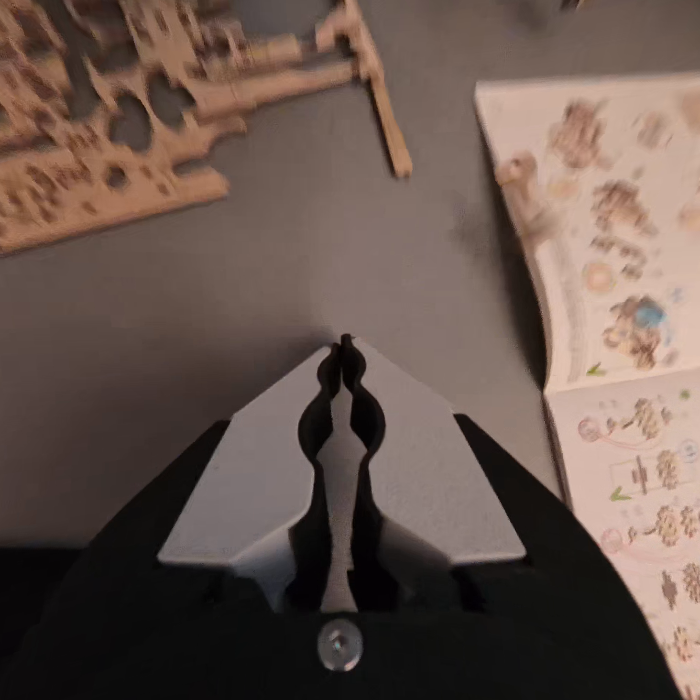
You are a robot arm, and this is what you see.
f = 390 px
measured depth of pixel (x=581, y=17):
21.4 cm
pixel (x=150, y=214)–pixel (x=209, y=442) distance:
11.9 cm
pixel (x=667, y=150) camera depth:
19.5 cm
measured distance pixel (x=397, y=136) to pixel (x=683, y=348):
15.9 cm
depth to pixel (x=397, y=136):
18.2 cm
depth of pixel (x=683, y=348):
17.2 cm
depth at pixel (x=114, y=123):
16.8 cm
